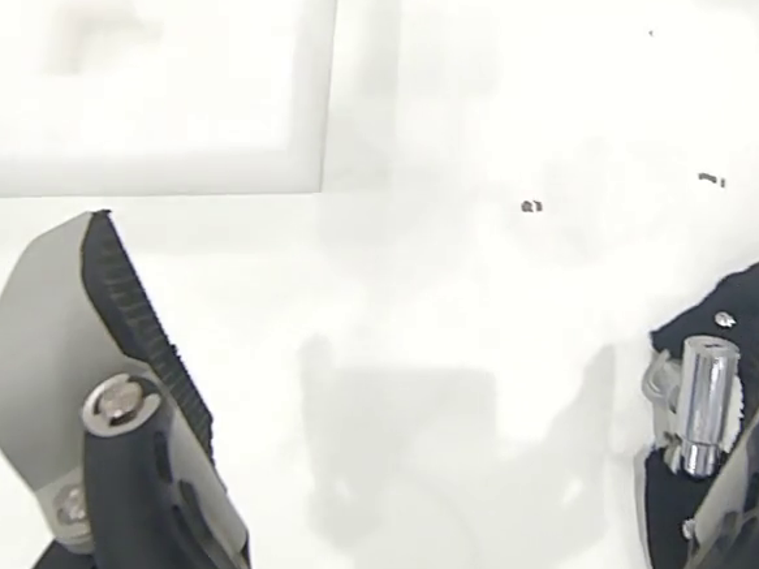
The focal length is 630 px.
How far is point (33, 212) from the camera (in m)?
0.290
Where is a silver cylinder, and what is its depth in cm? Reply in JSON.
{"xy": [711, 360], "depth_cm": 21.7}
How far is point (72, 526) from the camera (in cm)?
7.8
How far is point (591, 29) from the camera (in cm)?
30.1
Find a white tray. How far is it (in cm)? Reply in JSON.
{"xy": [115, 16], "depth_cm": 28.1}
